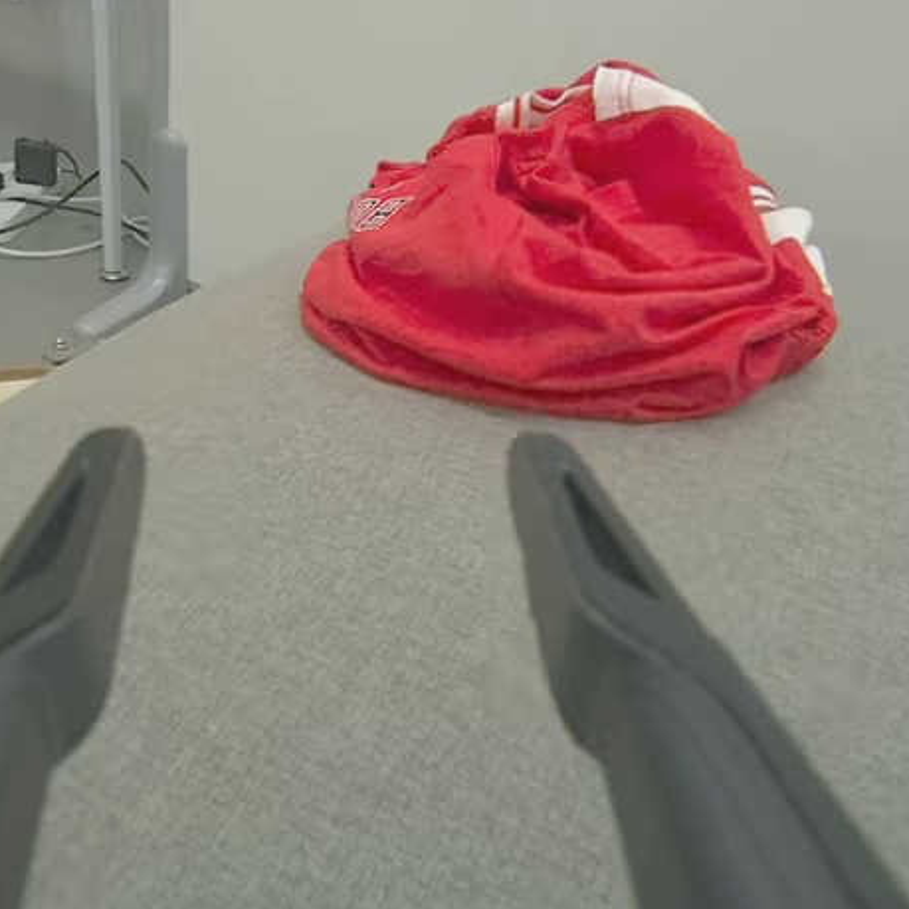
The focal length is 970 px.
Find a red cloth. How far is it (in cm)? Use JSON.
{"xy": [557, 276], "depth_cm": 33.7}
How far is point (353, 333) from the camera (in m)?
0.386
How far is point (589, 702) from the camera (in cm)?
8.2
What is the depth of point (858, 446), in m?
0.346
